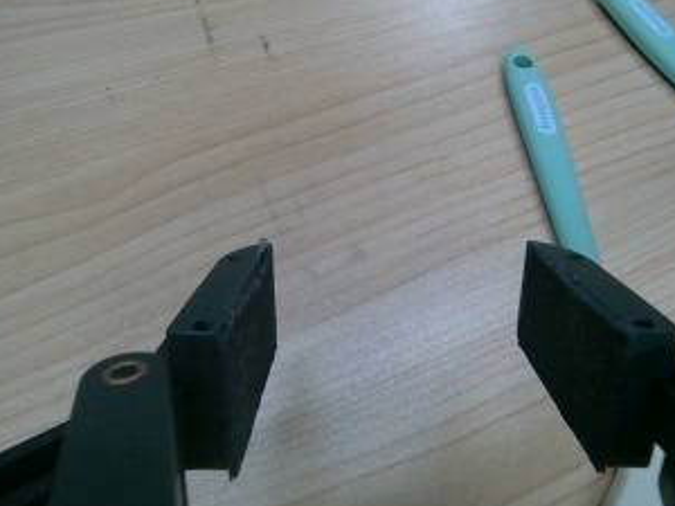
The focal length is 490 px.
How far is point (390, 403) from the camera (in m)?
0.137
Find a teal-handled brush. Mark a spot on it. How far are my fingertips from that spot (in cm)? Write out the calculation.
Where the fingertips would meet: at (391, 284), depth ≈ 11.4 cm
Teal-handled brush: at (529, 88), depth ≈ 18.0 cm
Ahead = object depth - fingertip depth = 18.0 - 11.4 = 6.6 cm
Right of the fingertips ≈ 5.7 cm
Down from the fingertips ≈ -6.8 cm
Distance = sqrt(ahead^2 + right^2 + down^2) = sqrt(6.6^2 + 5.7^2 + (-6.8)^2) = 11.1 cm
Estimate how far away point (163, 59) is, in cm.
19.7
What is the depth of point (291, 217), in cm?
16.4
